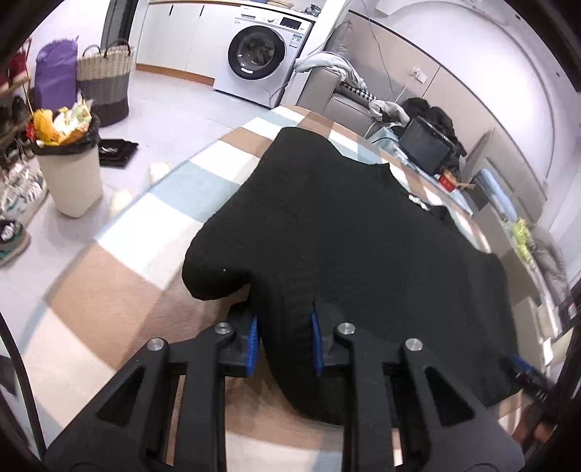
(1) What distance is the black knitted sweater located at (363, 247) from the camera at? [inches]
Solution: About 8.3 in.
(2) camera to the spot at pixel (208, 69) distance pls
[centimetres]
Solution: About 165.9 cm.
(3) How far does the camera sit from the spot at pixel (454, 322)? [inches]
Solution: About 7.7 in.
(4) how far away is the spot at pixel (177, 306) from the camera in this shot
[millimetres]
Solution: About 133 mm.
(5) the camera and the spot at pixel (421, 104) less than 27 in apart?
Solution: No.
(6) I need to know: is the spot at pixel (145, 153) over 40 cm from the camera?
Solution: Yes.
